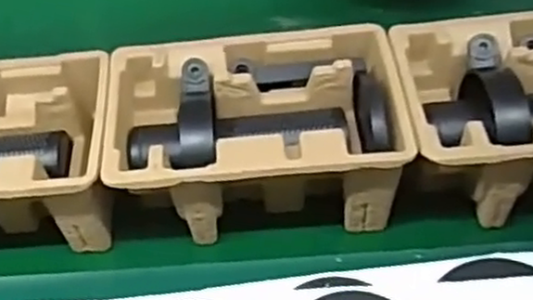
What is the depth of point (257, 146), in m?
0.552
